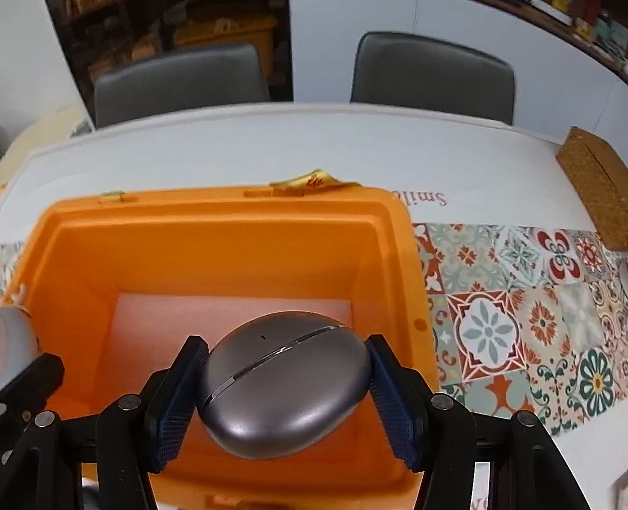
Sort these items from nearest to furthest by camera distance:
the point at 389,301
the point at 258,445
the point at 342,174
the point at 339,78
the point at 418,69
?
the point at 258,445 < the point at 389,301 < the point at 342,174 < the point at 418,69 < the point at 339,78

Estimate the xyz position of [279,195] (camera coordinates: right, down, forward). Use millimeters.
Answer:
(-22, -39, 199)

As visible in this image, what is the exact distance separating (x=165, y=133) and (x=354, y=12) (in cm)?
67.7

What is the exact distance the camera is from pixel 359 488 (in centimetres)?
11.2

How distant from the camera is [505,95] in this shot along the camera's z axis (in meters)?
0.527

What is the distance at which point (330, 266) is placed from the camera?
253mm

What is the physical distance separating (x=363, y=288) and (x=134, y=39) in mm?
1331

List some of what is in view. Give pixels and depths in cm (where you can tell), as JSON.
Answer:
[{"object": "glossy grey oval case", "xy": [285, 380], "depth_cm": 8.6}, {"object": "bin", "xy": [230, 207], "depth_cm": 20.1}, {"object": "patterned runner", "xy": [531, 318], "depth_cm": 30.9}, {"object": "pale pink liner", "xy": [230, 318], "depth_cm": 28.9}, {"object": "wicker box", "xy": [608, 186]}]

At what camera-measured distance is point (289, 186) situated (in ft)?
0.605

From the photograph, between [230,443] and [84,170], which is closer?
[230,443]

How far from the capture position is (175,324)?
0.283m

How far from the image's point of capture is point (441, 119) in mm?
537

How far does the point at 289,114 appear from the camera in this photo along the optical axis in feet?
1.698

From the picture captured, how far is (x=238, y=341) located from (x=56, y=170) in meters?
0.635

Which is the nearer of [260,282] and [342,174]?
[260,282]

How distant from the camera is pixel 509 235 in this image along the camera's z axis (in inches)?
14.93

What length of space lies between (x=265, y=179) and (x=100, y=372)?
321 mm

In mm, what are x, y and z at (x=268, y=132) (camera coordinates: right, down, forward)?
(-72, -204, 483)
